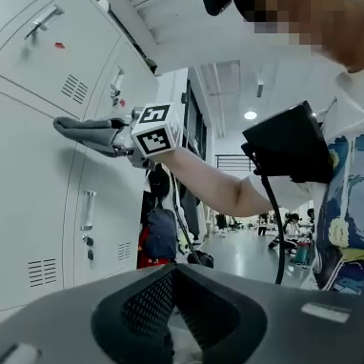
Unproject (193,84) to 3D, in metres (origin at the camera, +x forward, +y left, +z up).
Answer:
(4.226, -0.401, 3.163)

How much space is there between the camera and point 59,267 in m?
0.241

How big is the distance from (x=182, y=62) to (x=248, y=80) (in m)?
3.940

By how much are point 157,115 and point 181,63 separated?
155.1cm

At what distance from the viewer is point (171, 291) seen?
88mm

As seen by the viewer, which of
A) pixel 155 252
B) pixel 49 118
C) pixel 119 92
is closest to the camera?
pixel 49 118

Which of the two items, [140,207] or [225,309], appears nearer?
[225,309]

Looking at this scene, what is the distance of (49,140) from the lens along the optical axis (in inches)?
9.55

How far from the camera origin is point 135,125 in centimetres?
24.4

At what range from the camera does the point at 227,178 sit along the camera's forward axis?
1.202 feet

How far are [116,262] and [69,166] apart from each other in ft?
1.146

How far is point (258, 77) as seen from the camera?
12.169ft

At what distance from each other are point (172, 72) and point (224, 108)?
3.991m

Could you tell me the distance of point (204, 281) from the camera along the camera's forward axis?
0.076 m

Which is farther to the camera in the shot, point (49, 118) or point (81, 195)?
point (81, 195)

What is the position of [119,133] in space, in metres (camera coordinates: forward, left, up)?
(0.275, 0.127, 0.103)

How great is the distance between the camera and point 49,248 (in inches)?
8.96
